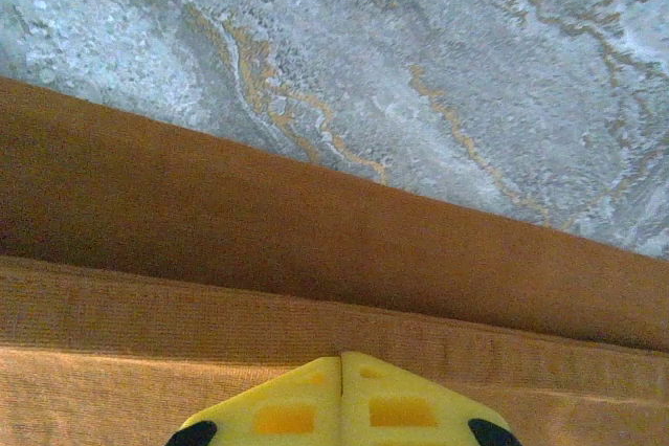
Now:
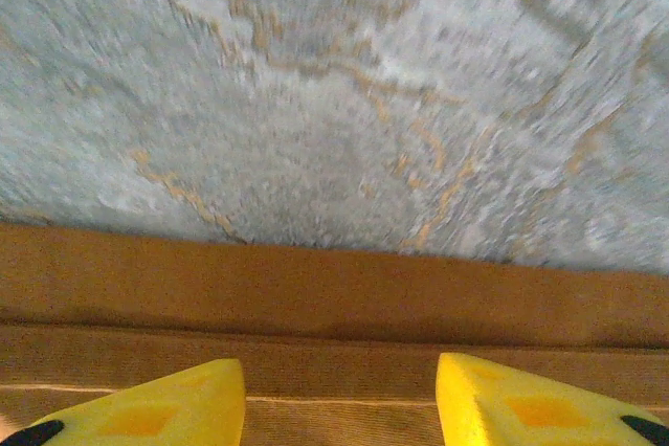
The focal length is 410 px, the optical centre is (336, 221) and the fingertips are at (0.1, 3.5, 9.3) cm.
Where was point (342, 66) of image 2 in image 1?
[593, 31]
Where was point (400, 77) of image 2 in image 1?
[634, 52]
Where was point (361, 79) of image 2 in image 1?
[605, 45]
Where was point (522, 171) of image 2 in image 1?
out of view
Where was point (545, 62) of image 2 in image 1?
out of view
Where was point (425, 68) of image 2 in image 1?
[655, 48]
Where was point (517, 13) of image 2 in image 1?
out of view
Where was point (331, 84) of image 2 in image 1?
[581, 43]
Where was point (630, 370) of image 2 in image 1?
out of view
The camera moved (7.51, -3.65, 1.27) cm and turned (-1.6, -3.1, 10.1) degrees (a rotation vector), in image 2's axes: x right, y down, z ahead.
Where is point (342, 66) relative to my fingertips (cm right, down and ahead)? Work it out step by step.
Match in image 1: (593, 31)
Lens distortion: small
Corrected for the turn = (593, 31) rotated by (1.6, 3.1, -10.1) degrees = (588, -36)
Shift in x = 588 - 342 = 246 px
Pixels from centre = 588 - 336 = 252 px
Depth = (focal length * move right - pixels from centre * move ahead) / shift = (410 * 7.51 - 252 * 1.27) / 246 = (3079.1 - 320.04) / 246 = 2759.06 / 246 = 11.2 cm
Right of the camera = (x - centre x) * depth / focal length = (342 - 336) * 11.2 / 410 = 0.2 cm
Down from the camera = (y - centre y) * depth / focal length = (66 - 221) * 11.2 / 410 = -4.2 cm
From the fingertips = (right, down, depth) - fingertips = (0.2, -4.2, 11.2) - (0.1, 3.5, 9.3) = (0.1, -7.7, 1.9) cm
Would closing now pinch that exact spot? no
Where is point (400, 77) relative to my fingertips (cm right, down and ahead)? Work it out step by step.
Match in image 1: (634, 52)
Lens distortion: small
Corrected for the turn = (634, 52) rotated by (1.6, 3.1, -10.1) degrees = (636, -23)
Shift in x = 636 - 400 = 236 px
Pixels from centre = 636 - 336 = 300 px
Depth = (focal length * move right - pixels from centre * move ahead) / shift = (410 * 7.51 - 300 * 1.27) / 236 = (3079.1 - 381) / 236 = 2698.1 / 236 = 11.4 cm
Right of the camera = (x - centre x) * depth / focal length = (400 - 336) * 11.4 / 410 = 1.8 cm
Down from the camera = (y - centre y) * depth / focal length = (77 - 221) * 11.4 / 410 = -4.0 cm
From the fingertips = (right, down, depth) - fingertips = (1.8, -4.0, 11.4) - (0.1, 3.5, 9.3) = (1.7, -7.5, 2.1) cm
Would closing now pinch that exact spot? no
